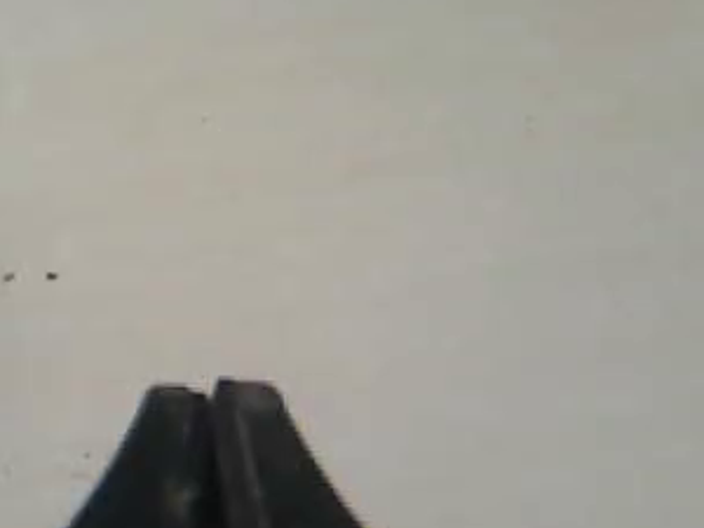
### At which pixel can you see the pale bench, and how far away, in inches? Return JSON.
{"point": [456, 184], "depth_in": 16.8}

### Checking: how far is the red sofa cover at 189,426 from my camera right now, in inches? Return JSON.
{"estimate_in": null}

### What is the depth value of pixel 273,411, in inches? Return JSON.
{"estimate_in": 4.3}

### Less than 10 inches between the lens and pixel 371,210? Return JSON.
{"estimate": false}

